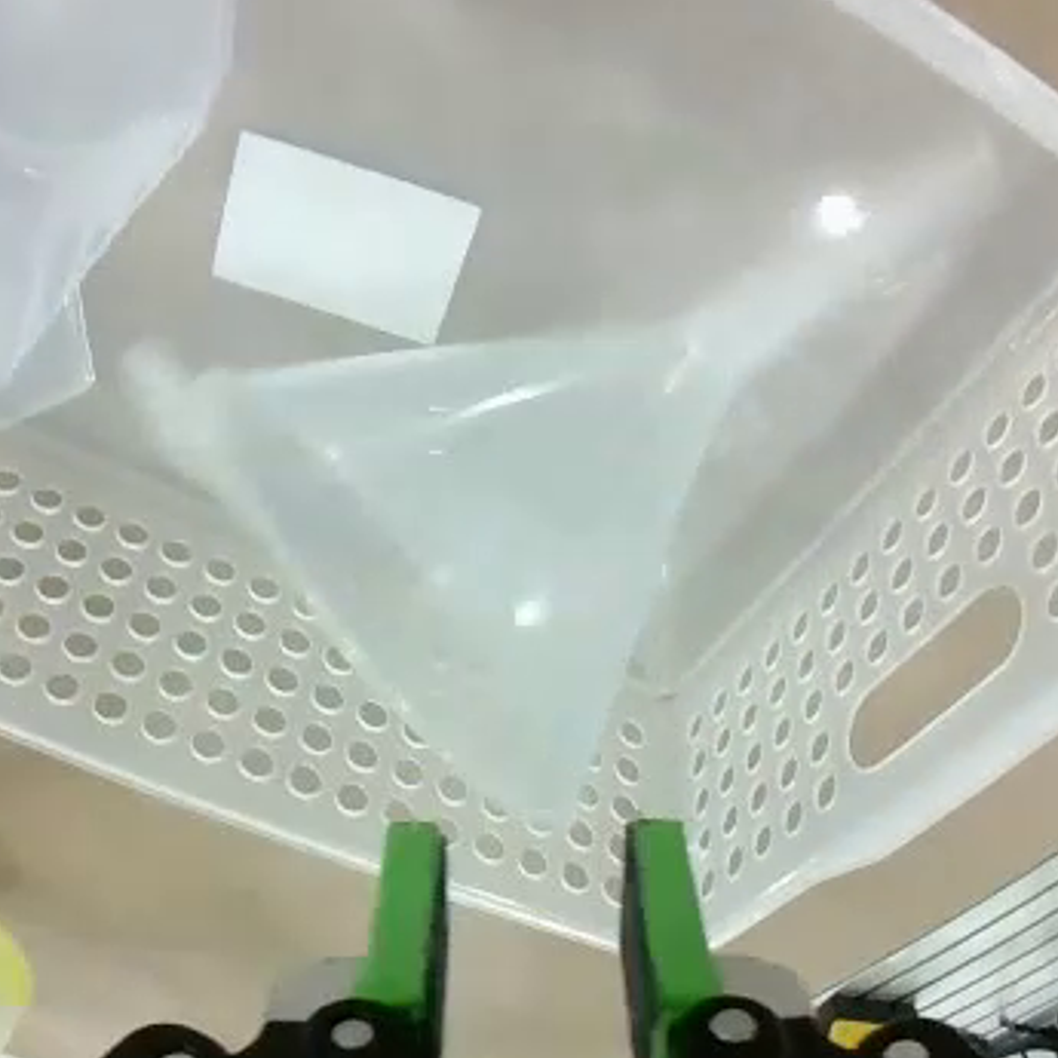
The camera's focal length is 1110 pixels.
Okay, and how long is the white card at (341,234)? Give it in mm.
~52 millimeters
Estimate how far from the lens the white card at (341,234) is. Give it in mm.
~222 millimeters
